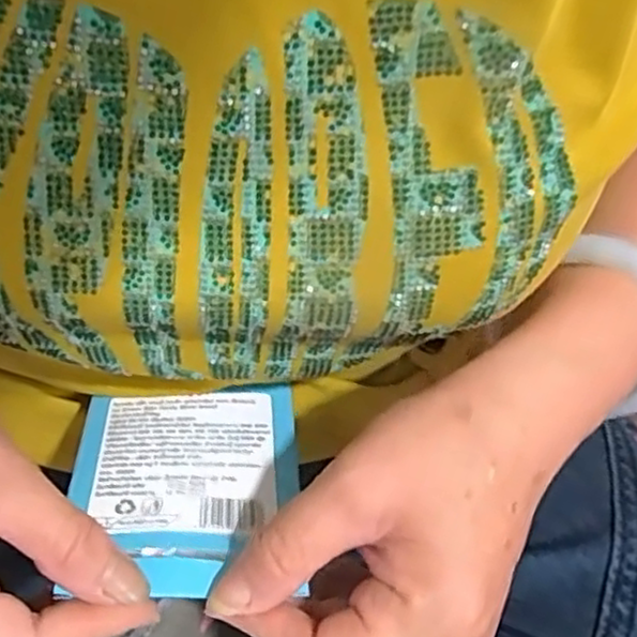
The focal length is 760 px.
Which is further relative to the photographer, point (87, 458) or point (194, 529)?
point (87, 458)

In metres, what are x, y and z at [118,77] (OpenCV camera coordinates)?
(-0.051, -0.060, 0.195)

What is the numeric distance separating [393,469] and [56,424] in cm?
18.0

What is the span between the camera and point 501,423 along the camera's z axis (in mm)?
229

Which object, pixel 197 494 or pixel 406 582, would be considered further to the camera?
pixel 197 494

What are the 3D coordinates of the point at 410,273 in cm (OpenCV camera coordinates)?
(2.5, -1.2, 22.7)

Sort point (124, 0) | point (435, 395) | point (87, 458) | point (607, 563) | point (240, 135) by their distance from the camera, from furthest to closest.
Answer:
point (607, 563) → point (87, 458) → point (435, 395) → point (240, 135) → point (124, 0)

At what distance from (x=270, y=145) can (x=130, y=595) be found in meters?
0.139

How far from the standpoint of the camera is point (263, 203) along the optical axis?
21.6cm

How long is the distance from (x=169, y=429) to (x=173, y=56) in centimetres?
14.2

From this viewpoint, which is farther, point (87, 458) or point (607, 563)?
point (607, 563)

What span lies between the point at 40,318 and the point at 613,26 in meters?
0.172

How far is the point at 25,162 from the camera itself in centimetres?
20.1

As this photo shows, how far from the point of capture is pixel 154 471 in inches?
10.38

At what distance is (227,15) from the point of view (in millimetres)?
186

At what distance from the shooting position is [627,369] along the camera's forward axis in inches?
10.82

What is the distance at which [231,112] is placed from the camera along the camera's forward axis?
0.662ft

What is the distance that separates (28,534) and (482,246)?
15.4 cm

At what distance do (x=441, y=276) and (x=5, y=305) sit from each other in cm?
12.8

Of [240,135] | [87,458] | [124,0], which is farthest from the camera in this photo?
[87,458]

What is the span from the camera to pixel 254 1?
0.187 m

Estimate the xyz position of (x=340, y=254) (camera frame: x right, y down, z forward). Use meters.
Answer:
(0.005, -0.017, 0.223)

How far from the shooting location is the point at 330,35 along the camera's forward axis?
19.8cm
